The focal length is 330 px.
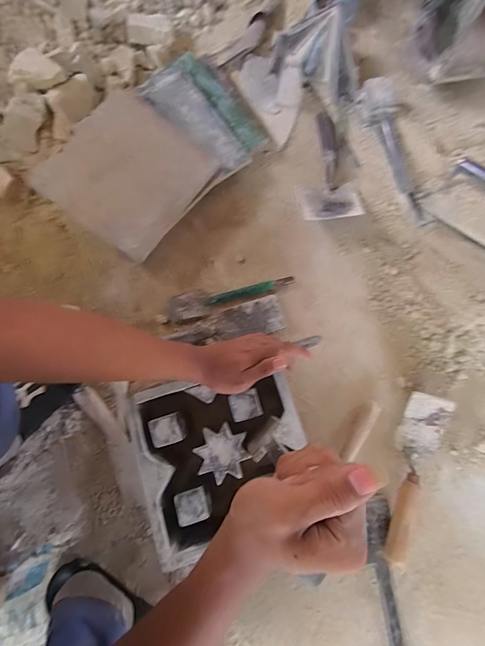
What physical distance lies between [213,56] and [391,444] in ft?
2.897

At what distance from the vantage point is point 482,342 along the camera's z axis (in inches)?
23.35

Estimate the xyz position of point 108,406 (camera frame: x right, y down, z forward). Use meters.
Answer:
(-0.242, 0.152, 0.599)

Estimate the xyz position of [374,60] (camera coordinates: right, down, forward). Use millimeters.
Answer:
(313, -620, 784)

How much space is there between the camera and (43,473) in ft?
1.896

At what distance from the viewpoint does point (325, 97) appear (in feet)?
2.415

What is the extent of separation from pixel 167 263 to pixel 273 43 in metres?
0.571

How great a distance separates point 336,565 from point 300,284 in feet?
1.671

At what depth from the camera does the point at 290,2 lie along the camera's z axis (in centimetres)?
79.4

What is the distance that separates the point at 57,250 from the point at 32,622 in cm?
63.4

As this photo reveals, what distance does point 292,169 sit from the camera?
0.705 metres

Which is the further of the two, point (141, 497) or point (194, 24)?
point (194, 24)

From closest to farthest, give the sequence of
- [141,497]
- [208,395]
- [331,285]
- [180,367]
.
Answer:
[180,367]
[208,395]
[141,497]
[331,285]

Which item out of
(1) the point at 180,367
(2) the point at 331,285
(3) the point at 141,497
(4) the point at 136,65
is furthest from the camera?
(4) the point at 136,65

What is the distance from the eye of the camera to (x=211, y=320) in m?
0.632

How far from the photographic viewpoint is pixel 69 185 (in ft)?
1.954

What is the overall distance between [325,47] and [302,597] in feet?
3.411

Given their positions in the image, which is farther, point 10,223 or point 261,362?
point 10,223

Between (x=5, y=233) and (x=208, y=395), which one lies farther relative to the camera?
(x=5, y=233)

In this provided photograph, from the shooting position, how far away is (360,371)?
2.013 feet

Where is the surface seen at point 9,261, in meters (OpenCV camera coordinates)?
(-0.452, -0.120, 0.644)

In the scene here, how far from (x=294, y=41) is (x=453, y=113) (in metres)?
0.382

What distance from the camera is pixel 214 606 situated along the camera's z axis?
22.7cm
